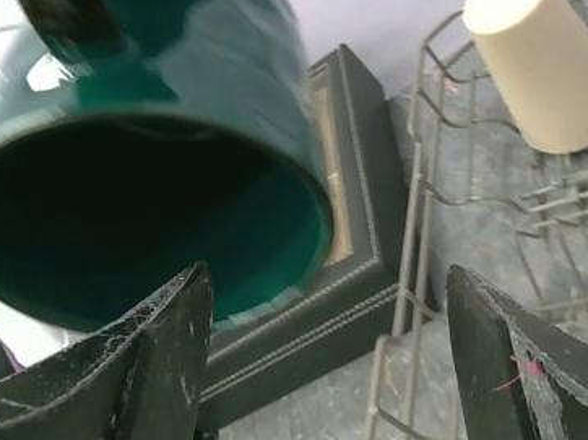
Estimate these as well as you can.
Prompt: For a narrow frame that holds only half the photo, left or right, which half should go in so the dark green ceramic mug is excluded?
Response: right

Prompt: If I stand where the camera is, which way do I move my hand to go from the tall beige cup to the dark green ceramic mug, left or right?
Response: left

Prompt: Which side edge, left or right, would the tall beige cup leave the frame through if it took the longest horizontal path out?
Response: left

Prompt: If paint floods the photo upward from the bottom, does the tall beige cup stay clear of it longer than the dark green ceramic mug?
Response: yes

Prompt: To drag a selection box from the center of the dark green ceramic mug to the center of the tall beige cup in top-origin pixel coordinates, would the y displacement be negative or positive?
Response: negative

